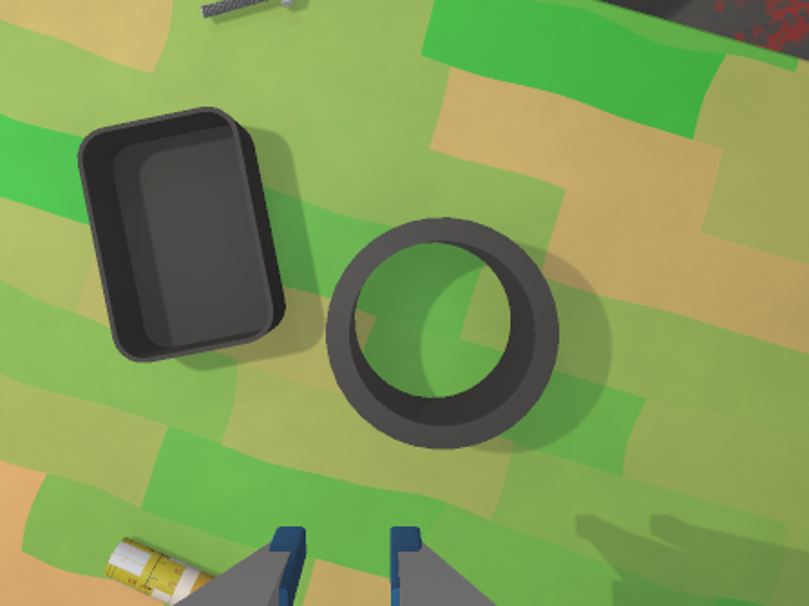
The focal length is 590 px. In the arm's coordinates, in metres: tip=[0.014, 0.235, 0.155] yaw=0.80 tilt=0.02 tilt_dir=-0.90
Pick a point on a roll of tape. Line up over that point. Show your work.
Roll of tape: pixel (485, 397)
Going straight down, the gripper lands at: (367, 393)
Gap right in the picture ≈ 0.055 m
Gap up in the picture ≈ 0.004 m
Picture right, in the arm's axes = (cos(yaw), sin(yaw)) = (cos(0.80), sin(0.80)) = (0.697, 0.717)
Picture up, in the arm's axes = (-sin(yaw), cos(yaw)) = (-0.717, 0.697)
Move = gap right × picture right + gap up × picture up = 0.055 × (0.697, 0.717) + 0.004 × (-0.717, 0.697) = (0.035, 0.042) m
New position = tip + move = (0.014, 0.235) + (0.035, 0.042) = (0.049, 0.277) m
Length of the move = √(0.035² + 0.042²) = 0.055 m
Lined up before moving (within 0.02 m)? 0.055 ≥ 0.02, so no
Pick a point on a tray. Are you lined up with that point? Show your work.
Tray: pixel (181, 234)
Going straight down, the gripper lands at: (367, 393)
Gap right in the picture ≈ -0.089 m
Gap up in the picture ≈ 0.079 m
Picture right, in the arm's axes = (cos(yaw), sin(yaw)) = (cos(0.80), sin(0.80)) = (0.697, 0.717)
Picture up, in the arm's axes = (-sin(yaw), cos(yaw)) = (-0.717, 0.697)
Move = gap right × picture right + gap up × picture up = -0.089 × (0.697, 0.717) + 0.079 × (-0.717, 0.697) = (-0.119, -0.009) m
New position = tip + move = (0.014, 0.235) + (-0.119, -0.009) = (-0.105, 0.226) m
Length of the move = √((-0.119)² + (-0.009)²) = 0.119 m
Lined up (within 0.02 m)? 0.119 ≥ 0.02, so no
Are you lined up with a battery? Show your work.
Battery: pixel (154, 572)
Going straight down, the gripper lands at: (367, 393)
Gap right in the picture ≈ -0.099 m
Gap up in the picture ≈ -0.080 m
Picture right, in the arm's axes = (cos(yaw), sin(yaw)) = (cos(0.80), sin(0.80)) = (0.697, 0.717)
Picture up, in the arm's axes = (-sin(yaw), cos(yaw)) = (-0.717, 0.697)
Move = gap right × picture right + gap up × picture up = -0.099 × (0.697, 0.717) + (-0.080) × (-0.717, 0.697) = (-0.012, -0.127) m
New position = tip + move = (0.014, 0.235) + (-0.012, -0.127) = (0.002, 0.108) m
Length of the move = √((-0.012)² + (-0.127)²) = 0.128 m
Lined up (within 0.02 m)? 0.128 ≥ 0.02, so no
